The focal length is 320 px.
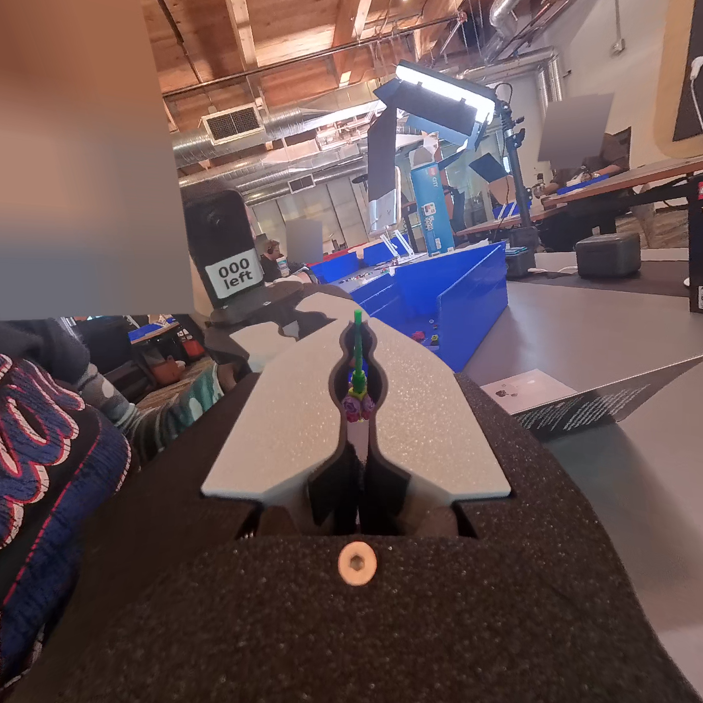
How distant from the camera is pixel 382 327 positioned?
11.7 cm

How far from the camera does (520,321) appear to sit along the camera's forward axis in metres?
0.444

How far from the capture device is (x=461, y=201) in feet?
13.890

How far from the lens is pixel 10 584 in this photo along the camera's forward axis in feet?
0.596

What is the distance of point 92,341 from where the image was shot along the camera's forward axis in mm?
2376

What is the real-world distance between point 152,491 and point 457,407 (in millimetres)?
71

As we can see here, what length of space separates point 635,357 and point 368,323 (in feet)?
0.987

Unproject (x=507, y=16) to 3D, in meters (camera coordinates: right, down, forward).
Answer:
(1.755, -3.742, 3.374)

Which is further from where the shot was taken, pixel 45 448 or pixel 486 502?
pixel 45 448

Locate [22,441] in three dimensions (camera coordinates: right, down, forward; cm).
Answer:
(-20.8, 5.6, 21.5)

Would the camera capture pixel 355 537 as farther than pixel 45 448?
No

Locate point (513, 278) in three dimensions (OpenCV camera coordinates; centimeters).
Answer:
(34.8, -15.7, 65.9)

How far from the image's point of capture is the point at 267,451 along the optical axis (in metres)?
0.074

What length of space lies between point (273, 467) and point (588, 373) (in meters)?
0.318

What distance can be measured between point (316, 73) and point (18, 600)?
220.54 inches

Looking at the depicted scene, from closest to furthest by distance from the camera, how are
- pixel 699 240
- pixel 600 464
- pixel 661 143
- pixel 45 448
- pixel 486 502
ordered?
pixel 486 502
pixel 600 464
pixel 45 448
pixel 699 240
pixel 661 143

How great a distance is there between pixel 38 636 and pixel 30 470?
0.296ft

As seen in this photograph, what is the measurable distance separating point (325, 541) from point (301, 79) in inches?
220.50

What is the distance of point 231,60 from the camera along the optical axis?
3.710 metres

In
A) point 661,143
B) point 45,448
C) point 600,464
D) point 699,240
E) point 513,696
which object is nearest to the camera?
point 513,696

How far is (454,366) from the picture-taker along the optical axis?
346 mm

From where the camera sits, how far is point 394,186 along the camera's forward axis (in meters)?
1.203

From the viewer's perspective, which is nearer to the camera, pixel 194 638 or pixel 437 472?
pixel 194 638
